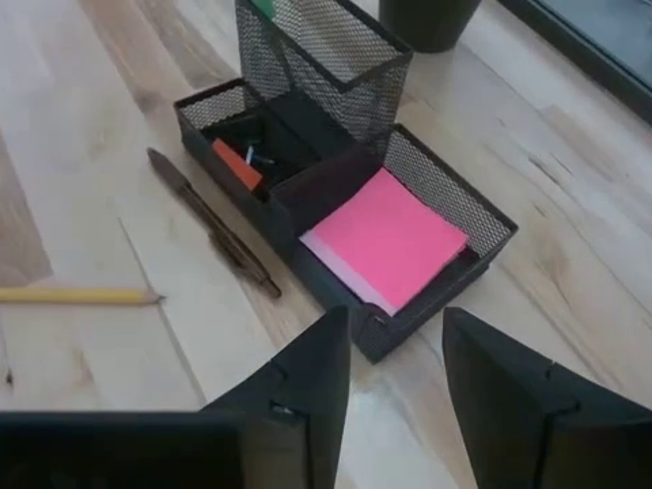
Out of the spot at pixel column 136, row 268 and the spot at pixel column 147, row 79, which one is the farther away?
Answer:
the spot at pixel column 147, row 79
What is the distance between the camera and the spot at pixel column 158, row 194?
Answer:
about 299 mm
What's the camera depth reading for the organizer located at column 329, row 178?
Answer:
about 272 mm
Say the depth of the spot at pixel column 125, row 251.
Answer:
about 275 mm
